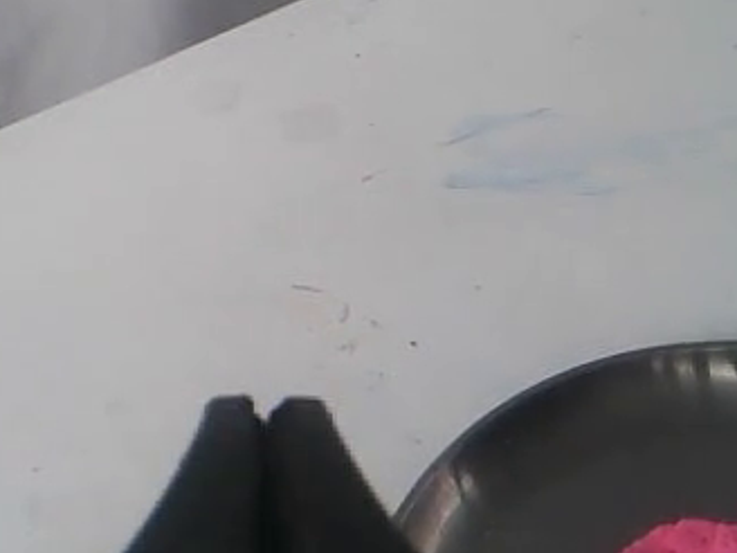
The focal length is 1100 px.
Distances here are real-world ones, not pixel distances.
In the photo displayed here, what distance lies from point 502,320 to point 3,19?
369 mm

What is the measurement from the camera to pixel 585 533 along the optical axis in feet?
1.29

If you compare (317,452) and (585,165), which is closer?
(317,452)

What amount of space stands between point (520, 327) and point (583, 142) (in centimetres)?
12.8

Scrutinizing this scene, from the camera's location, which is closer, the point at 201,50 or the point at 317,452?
the point at 317,452

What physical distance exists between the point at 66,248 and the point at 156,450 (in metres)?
0.15

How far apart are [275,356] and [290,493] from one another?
388 mm

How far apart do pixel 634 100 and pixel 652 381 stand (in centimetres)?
20.4

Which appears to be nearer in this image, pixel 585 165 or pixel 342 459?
pixel 342 459

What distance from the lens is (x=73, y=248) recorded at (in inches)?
21.75

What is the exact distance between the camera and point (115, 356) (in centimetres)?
49.2

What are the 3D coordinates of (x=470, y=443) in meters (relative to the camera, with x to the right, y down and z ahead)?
(0.036, 0.060, 0.417)

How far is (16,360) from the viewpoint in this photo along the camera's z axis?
19.60 inches

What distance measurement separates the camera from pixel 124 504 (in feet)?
1.42

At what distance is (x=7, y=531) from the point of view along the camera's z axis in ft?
1.41

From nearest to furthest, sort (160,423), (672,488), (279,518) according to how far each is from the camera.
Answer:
(279,518) → (672,488) → (160,423)

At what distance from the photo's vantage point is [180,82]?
0.66 m

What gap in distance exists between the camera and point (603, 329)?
18.39 inches

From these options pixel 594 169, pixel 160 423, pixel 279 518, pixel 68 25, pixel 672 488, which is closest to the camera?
pixel 279 518

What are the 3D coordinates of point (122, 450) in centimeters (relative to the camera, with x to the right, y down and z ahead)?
(-10.1, 7.1, 45.2)

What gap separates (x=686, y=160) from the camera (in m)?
0.54

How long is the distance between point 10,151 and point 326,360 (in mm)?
266

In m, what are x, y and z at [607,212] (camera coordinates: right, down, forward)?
(0.108, -0.030, 0.519)
